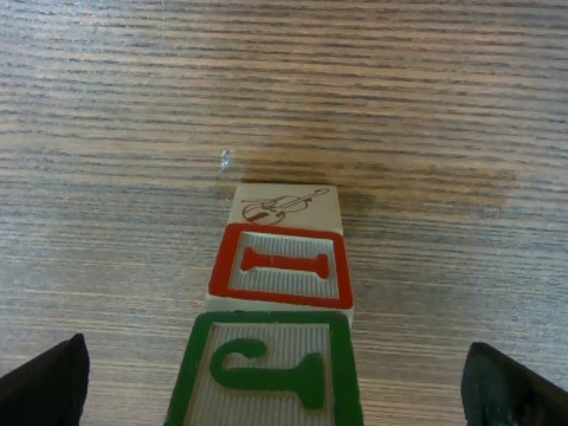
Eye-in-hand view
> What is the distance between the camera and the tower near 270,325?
8.5 centimeters.
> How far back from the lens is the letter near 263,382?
7.4 centimeters.
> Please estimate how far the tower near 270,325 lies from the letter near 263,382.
1.3 centimeters.
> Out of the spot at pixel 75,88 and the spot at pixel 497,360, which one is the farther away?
The spot at pixel 75,88.
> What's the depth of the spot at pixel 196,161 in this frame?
14.0 centimeters.
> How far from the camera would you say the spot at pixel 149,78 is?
12.8 centimeters.
